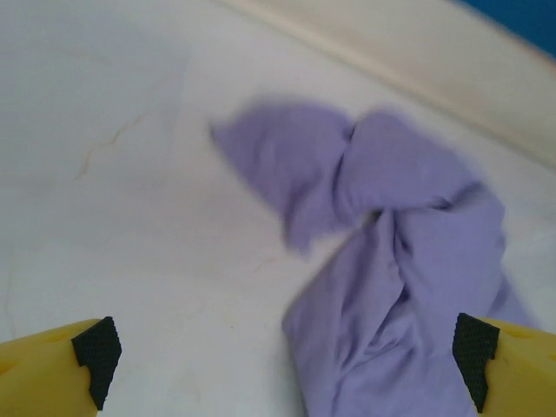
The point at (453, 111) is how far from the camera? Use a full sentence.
From the viewpoint of this photo, the point at (453, 111) is 22.4 in away.

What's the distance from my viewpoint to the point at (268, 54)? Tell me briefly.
The depth of the point at (268, 54) is 17.9 in.

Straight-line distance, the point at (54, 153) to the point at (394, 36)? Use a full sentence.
A straight line from the point at (54, 153) to the point at (394, 36) would be 18.1 in long.

